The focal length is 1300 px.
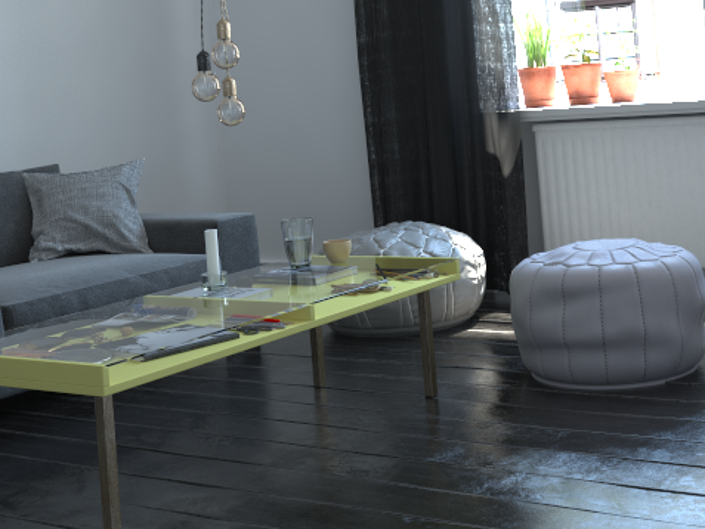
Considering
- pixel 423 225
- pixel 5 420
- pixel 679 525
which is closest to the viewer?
pixel 679 525

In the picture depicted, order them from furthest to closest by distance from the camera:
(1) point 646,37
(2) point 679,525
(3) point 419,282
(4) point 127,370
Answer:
(1) point 646,37
(3) point 419,282
(4) point 127,370
(2) point 679,525

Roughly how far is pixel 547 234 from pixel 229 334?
253 cm

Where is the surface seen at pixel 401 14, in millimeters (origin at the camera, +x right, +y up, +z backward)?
(208, 1078, -5577)

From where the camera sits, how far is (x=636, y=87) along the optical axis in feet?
17.7

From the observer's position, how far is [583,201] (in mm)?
5380

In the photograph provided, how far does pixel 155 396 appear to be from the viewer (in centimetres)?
434

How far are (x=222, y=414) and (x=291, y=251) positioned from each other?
1.69 feet

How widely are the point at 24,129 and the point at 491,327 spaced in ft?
7.09

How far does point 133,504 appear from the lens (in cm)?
326

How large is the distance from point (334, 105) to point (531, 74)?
99 cm

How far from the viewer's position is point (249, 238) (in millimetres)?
4988

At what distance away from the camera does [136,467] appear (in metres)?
3.57

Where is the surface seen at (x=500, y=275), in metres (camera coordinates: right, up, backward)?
(0.62, -0.04, -5.52)

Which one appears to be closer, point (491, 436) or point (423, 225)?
point (491, 436)

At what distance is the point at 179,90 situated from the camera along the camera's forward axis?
20.6 feet

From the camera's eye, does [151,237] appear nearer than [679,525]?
No

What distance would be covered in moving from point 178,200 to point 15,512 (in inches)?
124

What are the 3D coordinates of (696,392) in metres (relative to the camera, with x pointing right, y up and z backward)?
(0.97, -0.36, -3.76)

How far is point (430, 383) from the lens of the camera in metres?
3.98

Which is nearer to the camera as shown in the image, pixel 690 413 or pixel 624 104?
pixel 690 413

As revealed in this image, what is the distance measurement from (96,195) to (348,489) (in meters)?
2.19

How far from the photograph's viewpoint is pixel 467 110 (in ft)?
17.9
